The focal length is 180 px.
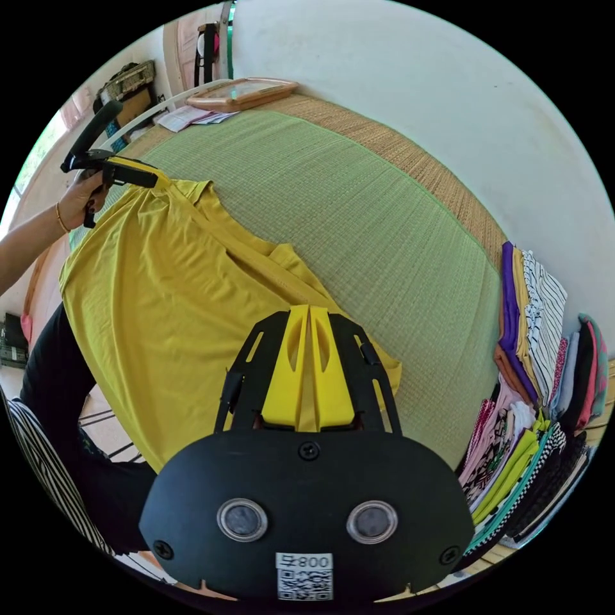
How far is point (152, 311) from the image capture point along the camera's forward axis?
0.929 feet

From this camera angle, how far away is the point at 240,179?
371mm

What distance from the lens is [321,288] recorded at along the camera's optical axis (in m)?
0.320

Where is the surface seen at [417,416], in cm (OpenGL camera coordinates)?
(23.0, -22.1, -30.9)

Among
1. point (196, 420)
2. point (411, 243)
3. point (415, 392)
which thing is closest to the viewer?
point (196, 420)

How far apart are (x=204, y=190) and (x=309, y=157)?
0.306 meters

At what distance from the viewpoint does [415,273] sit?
36.6 cm

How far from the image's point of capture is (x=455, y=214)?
43.4 cm

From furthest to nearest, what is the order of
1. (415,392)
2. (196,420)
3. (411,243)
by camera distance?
1. (411,243)
2. (415,392)
3. (196,420)

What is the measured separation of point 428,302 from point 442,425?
0.987 feet

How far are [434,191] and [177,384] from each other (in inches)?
34.97

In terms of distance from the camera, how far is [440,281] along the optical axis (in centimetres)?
37.2

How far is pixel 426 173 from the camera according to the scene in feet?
1.509

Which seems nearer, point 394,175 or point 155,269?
point 155,269

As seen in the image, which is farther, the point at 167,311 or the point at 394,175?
the point at 394,175

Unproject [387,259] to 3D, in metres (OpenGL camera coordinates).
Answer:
(0.169, 0.119, -0.364)

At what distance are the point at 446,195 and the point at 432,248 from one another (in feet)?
1.027

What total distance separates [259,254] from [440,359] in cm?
44.6

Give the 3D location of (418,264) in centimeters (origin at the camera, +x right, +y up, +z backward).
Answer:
(25.4, 11.4, -37.1)

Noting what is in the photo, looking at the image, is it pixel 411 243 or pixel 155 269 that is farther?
pixel 411 243

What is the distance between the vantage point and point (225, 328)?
29.5 centimetres

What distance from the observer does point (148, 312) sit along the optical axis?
0.922 feet

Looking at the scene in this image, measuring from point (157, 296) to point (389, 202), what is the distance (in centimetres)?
59.5
